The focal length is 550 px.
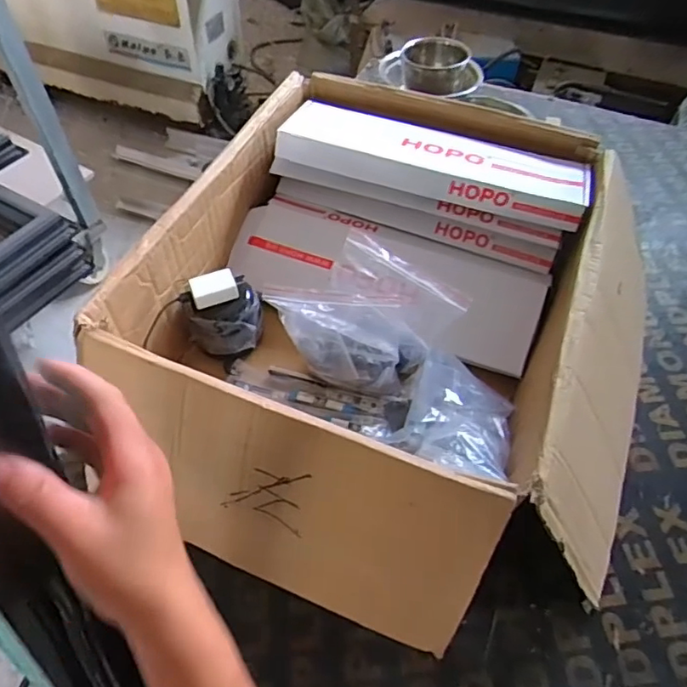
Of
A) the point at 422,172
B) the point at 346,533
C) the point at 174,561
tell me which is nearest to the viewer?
the point at 174,561

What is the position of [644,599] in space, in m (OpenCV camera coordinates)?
(0.313, 0.267, 0.569)

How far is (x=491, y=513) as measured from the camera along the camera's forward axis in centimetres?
43.5

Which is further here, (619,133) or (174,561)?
(619,133)

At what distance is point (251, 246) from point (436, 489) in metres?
0.482

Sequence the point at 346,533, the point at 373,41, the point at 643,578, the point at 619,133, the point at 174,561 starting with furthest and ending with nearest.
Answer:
the point at 373,41
the point at 619,133
the point at 643,578
the point at 346,533
the point at 174,561

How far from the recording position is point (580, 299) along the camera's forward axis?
0.578m

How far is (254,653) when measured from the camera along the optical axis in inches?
21.77

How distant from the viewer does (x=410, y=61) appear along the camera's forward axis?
113.3cm

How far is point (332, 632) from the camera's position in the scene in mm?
544

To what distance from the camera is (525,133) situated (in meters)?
0.777

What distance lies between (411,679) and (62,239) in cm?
148.9

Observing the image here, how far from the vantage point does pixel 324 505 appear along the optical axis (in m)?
0.490

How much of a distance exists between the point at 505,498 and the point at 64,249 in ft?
5.105

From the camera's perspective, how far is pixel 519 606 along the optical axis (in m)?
0.566

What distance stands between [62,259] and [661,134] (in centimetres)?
158.4

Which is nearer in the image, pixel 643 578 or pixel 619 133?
pixel 643 578

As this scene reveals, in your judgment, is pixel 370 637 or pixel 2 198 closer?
pixel 370 637

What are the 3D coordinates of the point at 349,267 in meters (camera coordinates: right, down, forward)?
(0.006, -0.081, 0.582)

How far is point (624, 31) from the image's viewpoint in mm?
2268

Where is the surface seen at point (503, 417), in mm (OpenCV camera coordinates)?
(185, 85, 632)

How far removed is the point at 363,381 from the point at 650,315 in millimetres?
487

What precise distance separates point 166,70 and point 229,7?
15.58 inches
